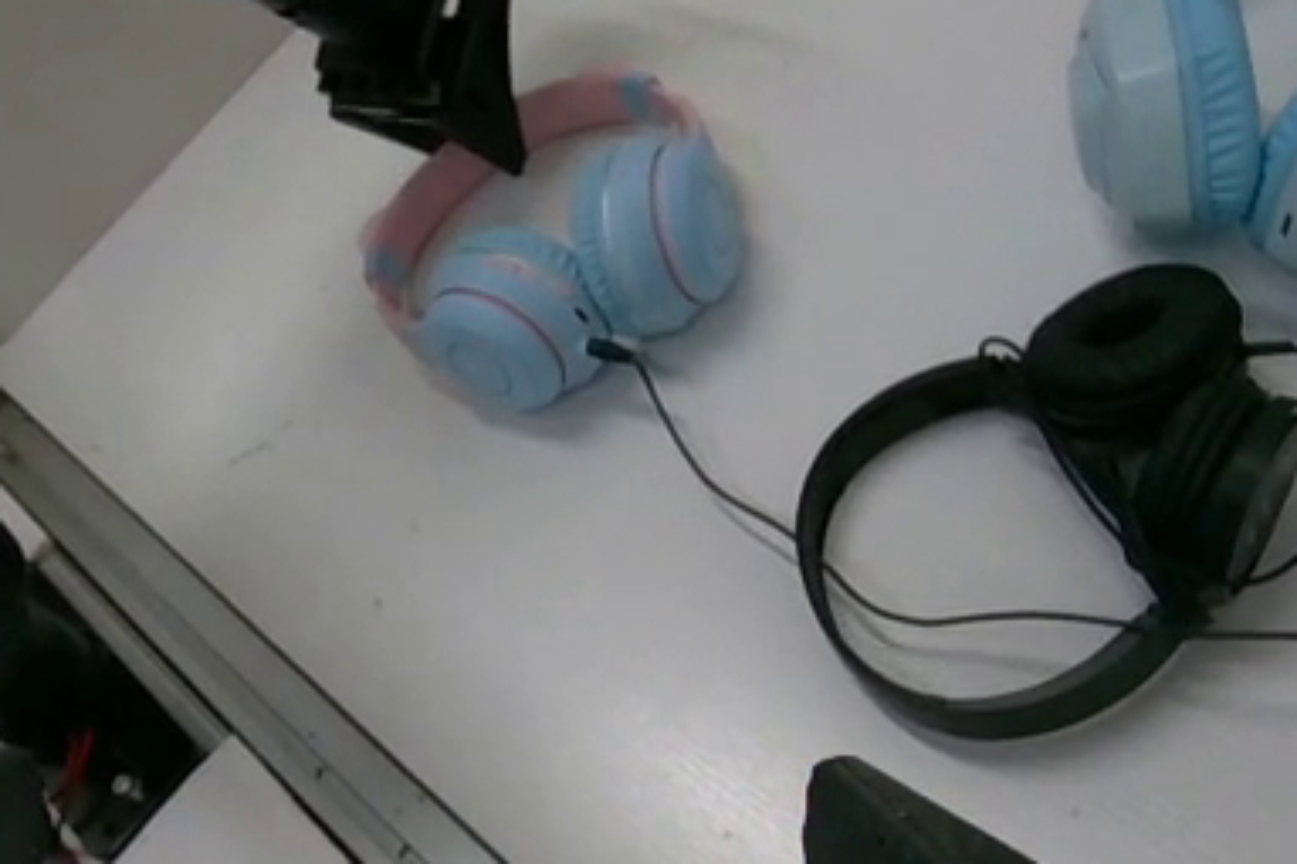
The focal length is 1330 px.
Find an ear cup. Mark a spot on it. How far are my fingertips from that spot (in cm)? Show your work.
Where the fingertips would meet: at (417, 781), depth ≈ 14.9 cm
Ear cup: at (513, 316), depth ≈ 55.4 cm
Forward = object depth - fingertip depth = 55.4 - 14.9 = 40.5 cm
Right of the fingertips ≈ 2.4 cm
Down from the fingertips ≈ -14.1 cm
Straight-line distance = √(forward² + right² + down²) = √(40.5² + 2.4² + (-14.1)²) = 43.0 cm
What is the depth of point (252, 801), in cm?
58.0
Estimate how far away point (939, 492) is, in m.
0.501
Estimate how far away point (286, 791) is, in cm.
58.1
